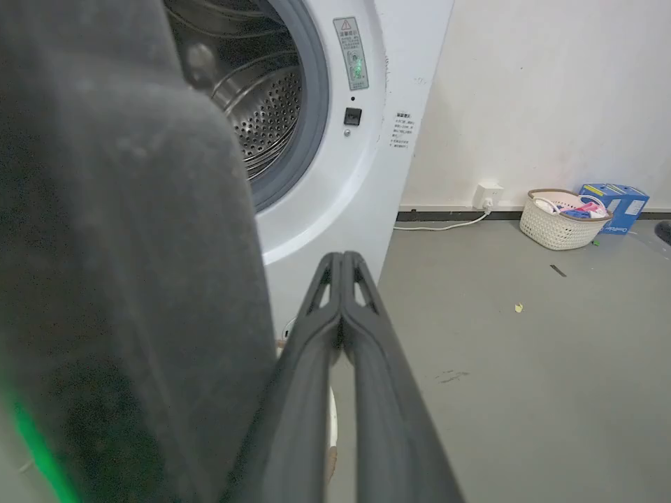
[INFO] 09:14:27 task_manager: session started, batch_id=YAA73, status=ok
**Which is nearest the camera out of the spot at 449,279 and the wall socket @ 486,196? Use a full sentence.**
Looking at the spot at 449,279 and the wall socket @ 486,196, the camera sits closer to the spot at 449,279.

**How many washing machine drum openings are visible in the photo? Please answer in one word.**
One

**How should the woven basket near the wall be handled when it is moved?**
It should be lifted gently from beneath or by its sides and kept upright so that its contents do not spill.

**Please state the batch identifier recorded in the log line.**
The batch identifier recorded in the log line is YAA73.

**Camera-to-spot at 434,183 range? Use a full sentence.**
The distance from the camera to the spot at 434,183 comes out to 119.2 cm.

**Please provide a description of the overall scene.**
The photo shows a room with a grey floor and a pale wall, with a white front-loading machine standing open at the upper left. A light-coloured basket holding assorted items sits near the wall on the right, next to a blue box. Dark gripper fingers extend into the centre of the view, and a blurred dark object fills much of the left side.

